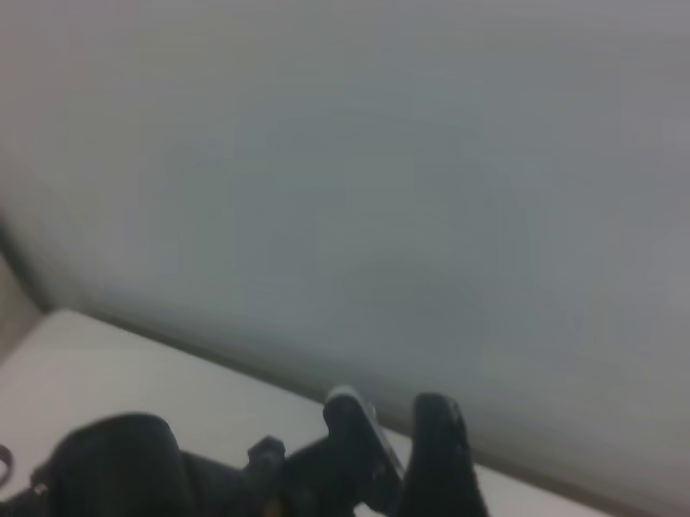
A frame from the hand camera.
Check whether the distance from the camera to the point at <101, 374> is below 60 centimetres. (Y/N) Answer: N
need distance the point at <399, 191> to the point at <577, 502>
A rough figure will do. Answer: 41 centimetres
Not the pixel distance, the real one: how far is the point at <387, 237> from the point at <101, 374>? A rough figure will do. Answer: 54 centimetres
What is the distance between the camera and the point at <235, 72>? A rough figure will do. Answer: 60 centimetres
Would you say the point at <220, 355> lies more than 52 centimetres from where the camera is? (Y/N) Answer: Y
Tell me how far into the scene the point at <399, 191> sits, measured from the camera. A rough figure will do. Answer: 62 centimetres
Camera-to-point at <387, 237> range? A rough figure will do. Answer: 67 centimetres
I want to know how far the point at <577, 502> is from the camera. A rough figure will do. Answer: 74 centimetres
